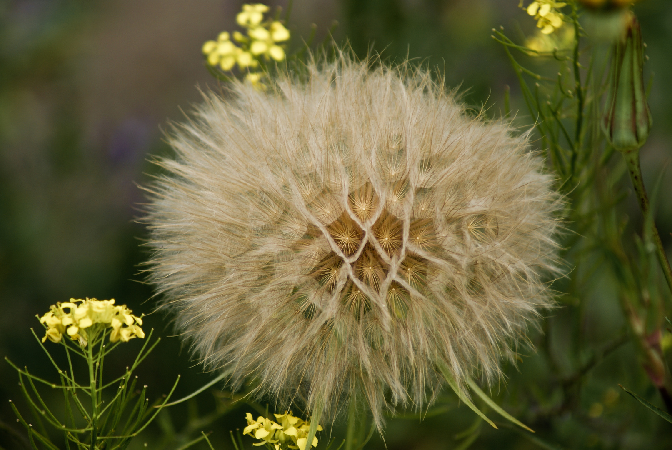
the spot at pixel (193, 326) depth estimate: 19.8 cm
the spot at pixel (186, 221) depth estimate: 19.7 cm
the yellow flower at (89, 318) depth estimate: 17.0 cm
